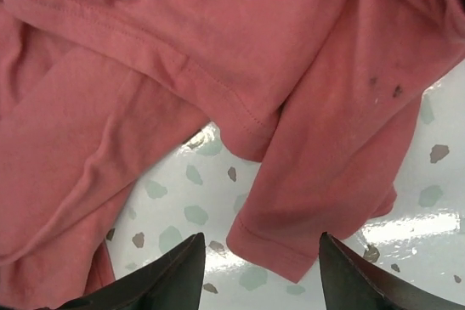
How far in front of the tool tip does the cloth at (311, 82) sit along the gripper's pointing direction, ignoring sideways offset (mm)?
Around 60 mm forward.
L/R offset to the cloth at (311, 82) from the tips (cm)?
Best guess: 2.3 cm to the right.
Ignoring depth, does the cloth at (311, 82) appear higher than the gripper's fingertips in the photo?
Yes.
